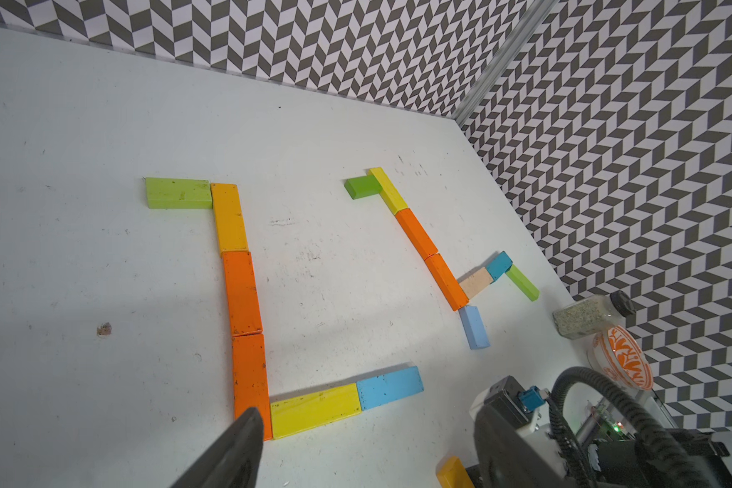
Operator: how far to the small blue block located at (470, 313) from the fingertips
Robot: Approx. 387 mm.
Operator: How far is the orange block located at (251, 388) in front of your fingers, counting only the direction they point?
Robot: Approx. 113 mm.
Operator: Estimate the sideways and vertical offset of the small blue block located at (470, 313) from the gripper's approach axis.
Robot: 180 mm to the right and 186 mm down.
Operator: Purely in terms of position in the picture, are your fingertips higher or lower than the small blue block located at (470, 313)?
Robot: Lower.
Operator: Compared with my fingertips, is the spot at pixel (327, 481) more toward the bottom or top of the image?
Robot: Bottom.
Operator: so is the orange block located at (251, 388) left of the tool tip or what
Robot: Yes.
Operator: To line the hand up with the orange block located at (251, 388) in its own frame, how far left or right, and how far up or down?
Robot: 95 mm to the left and 130 mm down.
